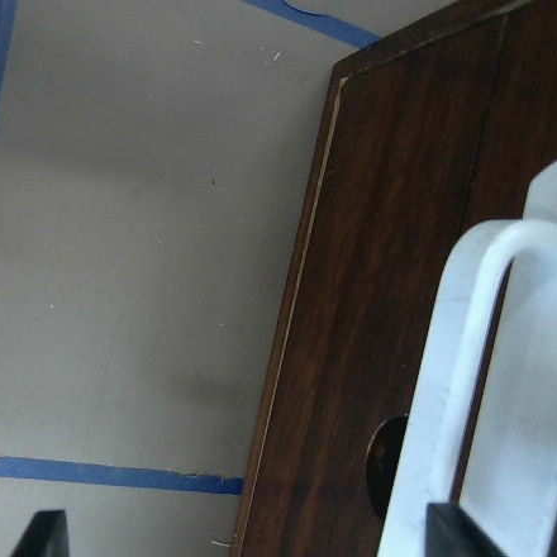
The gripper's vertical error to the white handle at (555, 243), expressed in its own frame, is 7.5 cm up.
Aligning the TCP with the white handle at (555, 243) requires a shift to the right.
